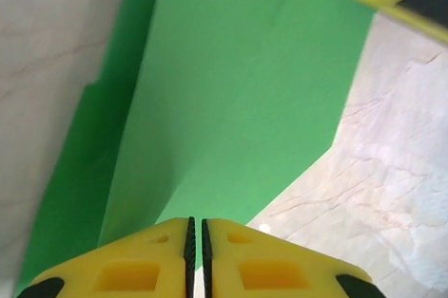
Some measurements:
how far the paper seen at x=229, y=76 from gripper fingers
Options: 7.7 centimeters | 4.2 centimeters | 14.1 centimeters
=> 4.2 centimeters
